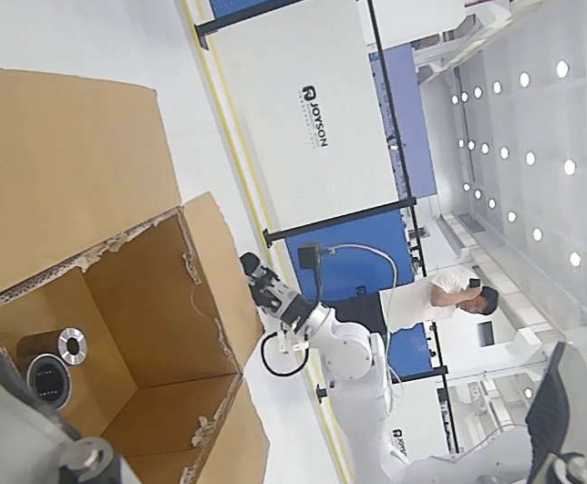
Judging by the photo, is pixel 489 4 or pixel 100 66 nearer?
pixel 100 66

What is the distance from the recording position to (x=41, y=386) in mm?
383

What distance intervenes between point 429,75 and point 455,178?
6.554 ft

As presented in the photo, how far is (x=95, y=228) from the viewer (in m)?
0.360

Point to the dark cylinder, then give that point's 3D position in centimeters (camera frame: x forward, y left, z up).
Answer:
(46, 376), at (38.8, 21.8, -11.7)

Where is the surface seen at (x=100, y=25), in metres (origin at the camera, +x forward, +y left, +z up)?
(2.068, 0.795, 0.886)

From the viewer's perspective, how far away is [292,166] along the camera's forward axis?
323.2cm

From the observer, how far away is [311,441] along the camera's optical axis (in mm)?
3242

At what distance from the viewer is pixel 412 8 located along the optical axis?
6718 mm

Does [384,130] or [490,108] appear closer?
[384,130]

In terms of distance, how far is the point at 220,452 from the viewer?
44.6 cm

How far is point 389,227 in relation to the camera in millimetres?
3228

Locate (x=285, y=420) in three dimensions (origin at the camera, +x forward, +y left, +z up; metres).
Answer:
(2.903, 0.067, -1.229)

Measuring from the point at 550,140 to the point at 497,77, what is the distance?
1.824 m

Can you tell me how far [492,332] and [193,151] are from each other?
6624 millimetres

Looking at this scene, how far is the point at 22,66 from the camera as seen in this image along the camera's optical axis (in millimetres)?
1542

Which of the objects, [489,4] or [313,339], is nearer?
[313,339]

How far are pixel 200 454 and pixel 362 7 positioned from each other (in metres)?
3.087
